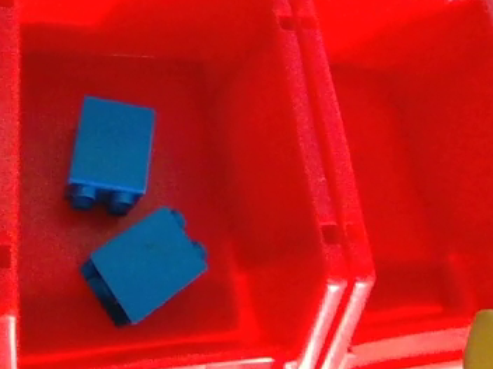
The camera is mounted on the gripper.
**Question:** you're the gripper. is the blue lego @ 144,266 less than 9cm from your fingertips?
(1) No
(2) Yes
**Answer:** (1) No

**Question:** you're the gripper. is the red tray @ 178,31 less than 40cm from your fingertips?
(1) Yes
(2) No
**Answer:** (1) Yes

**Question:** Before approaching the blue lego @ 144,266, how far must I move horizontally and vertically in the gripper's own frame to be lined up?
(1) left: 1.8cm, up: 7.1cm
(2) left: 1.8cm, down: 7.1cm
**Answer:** (2) left: 1.8cm, down: 7.1cm

